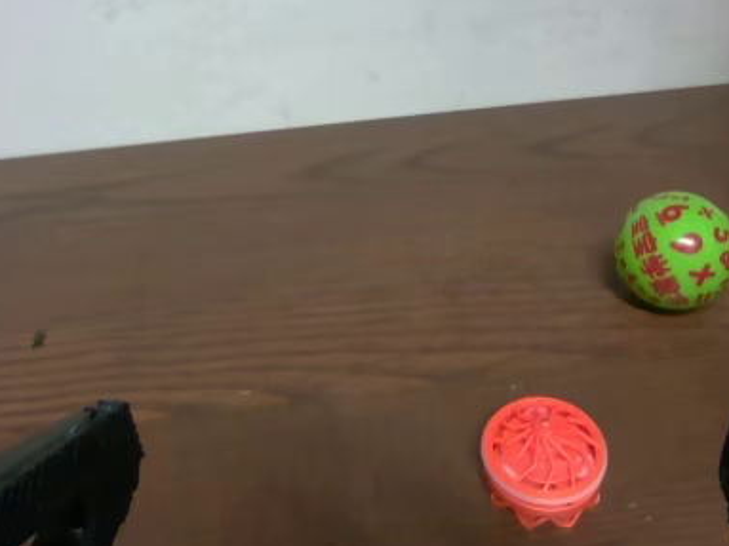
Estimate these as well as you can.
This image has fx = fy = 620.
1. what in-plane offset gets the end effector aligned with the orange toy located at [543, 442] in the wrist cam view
Right 0.053 metres; down 0.128 metres
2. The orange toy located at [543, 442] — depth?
0.260 metres
